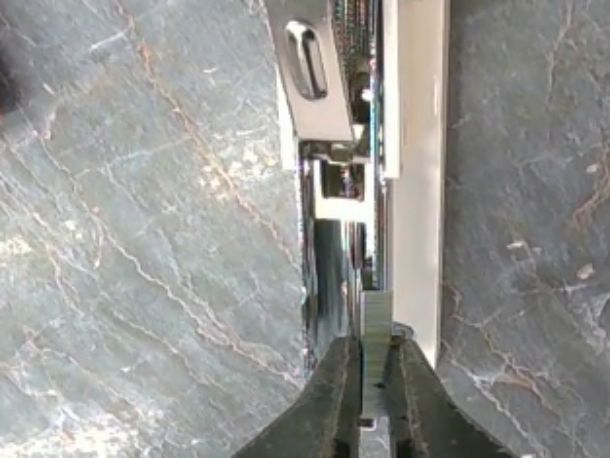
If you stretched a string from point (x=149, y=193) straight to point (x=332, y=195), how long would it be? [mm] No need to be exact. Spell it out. sixty-four millimetres
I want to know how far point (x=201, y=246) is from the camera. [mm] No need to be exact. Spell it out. one hundred eighty-six millimetres
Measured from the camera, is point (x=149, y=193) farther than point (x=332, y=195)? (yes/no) yes
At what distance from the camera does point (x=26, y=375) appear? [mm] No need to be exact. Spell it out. two hundred twenty-three millimetres
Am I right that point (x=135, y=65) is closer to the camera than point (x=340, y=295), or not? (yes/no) no
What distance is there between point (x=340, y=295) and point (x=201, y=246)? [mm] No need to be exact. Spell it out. fifty-three millimetres
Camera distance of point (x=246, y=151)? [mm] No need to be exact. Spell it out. one hundred seventy-one millimetres
